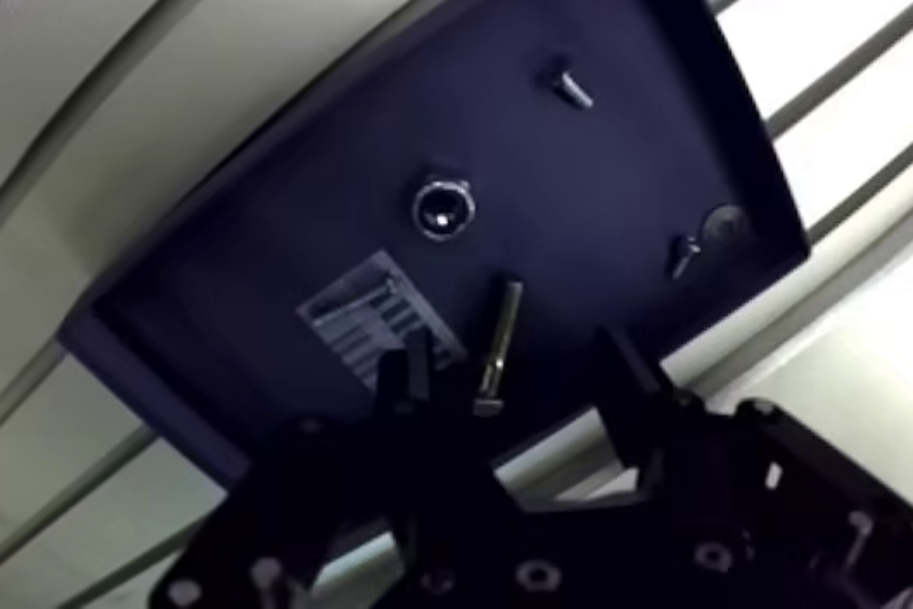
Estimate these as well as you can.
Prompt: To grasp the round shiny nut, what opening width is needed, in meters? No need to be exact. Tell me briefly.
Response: 0.02 m, roughly.

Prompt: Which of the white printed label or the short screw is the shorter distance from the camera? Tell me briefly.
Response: The short screw, I think.

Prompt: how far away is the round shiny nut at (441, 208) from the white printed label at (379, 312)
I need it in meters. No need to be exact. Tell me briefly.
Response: Roughly 0.04 m in a straight line.

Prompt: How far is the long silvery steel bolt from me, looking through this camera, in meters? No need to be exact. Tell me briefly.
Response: It's about 0.21 m away.

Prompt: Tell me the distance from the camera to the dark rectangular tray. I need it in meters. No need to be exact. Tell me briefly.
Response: 0.20 m from the camera.

